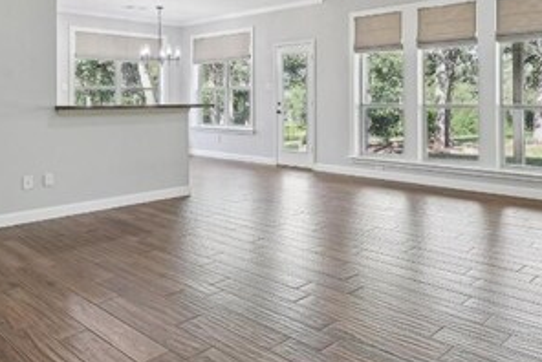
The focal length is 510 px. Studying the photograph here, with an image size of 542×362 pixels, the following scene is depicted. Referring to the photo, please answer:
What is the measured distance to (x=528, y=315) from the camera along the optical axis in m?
2.67

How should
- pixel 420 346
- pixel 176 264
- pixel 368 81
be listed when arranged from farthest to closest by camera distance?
1. pixel 368 81
2. pixel 176 264
3. pixel 420 346

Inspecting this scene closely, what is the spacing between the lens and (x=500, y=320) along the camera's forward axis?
2621 mm

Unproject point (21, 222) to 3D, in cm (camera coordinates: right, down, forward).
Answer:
(-217, 32, 478)

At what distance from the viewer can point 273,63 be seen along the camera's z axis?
8.38 m

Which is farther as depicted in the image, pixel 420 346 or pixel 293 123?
pixel 293 123

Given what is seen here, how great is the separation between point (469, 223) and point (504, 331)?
2084mm

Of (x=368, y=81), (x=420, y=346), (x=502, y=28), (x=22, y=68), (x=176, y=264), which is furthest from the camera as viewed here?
(x=368, y=81)

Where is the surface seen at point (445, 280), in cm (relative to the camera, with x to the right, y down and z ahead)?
(108, 59, 317)

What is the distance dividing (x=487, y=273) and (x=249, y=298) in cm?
152

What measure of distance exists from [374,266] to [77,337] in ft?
5.94

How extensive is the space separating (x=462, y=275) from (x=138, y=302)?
76.5 inches

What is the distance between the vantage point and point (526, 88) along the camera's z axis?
544cm

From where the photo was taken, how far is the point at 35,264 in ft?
12.2

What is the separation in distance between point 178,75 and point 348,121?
184 inches

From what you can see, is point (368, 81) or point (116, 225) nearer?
point (116, 225)

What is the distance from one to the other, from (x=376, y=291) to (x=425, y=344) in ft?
2.09

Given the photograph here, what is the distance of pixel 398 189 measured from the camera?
6.19m

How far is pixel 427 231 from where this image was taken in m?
4.28

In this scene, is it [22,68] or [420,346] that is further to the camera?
[22,68]

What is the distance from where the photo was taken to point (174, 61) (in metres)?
10.4

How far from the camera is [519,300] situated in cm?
285

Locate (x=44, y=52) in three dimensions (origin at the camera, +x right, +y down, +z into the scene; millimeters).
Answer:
(-2046, -1199, 4693)
